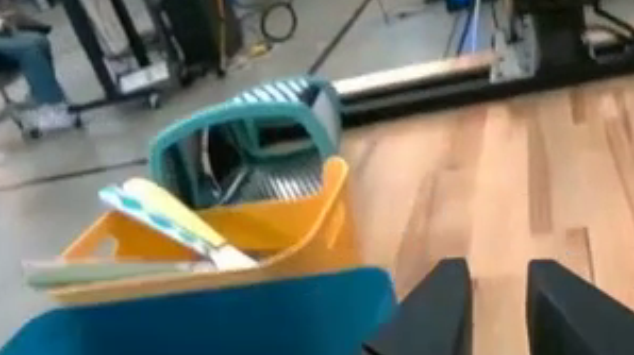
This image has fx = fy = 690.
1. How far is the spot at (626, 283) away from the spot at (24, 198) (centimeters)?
Approx. 311.9 cm
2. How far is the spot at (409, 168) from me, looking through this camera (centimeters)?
Approx. 53.7 cm
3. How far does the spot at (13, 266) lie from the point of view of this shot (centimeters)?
Approx. 267.6 cm
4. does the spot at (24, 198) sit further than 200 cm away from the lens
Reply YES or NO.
YES
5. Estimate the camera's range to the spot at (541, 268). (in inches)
Approx. 3.9 in
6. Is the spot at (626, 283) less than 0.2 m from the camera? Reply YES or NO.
NO
